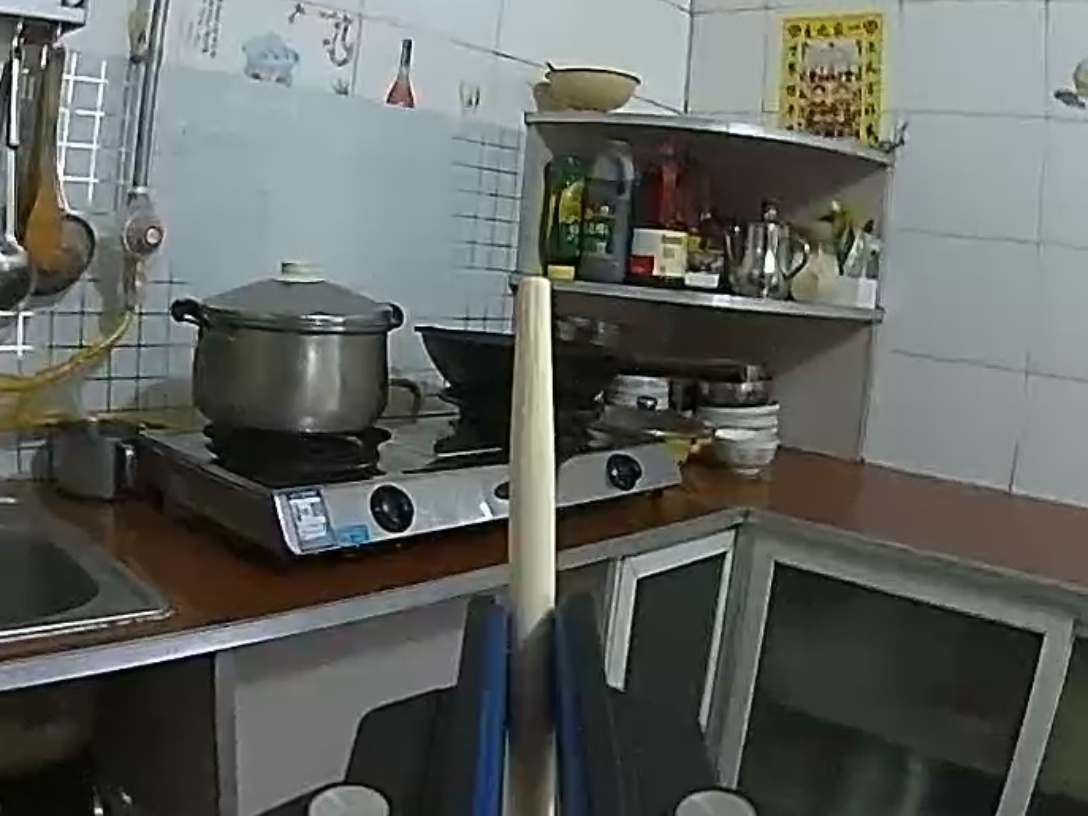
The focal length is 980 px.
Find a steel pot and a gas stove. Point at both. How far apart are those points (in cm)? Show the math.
Steel pot: at (285, 352), depth ≈ 109.2 cm
Gas stove: at (444, 472), depth ≈ 114.7 cm
Difference in the image plane ≈ 22.5 cm
Depth difference = 114.7 − 109.2 = 5.5 cm
Straight-line distance = √(difference in the image plane² + depth difference²) = √(22.5² + 5.5²) = 23.2 cm
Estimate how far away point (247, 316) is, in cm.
107.3
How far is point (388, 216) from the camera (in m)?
1.652
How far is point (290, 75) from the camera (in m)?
1.461
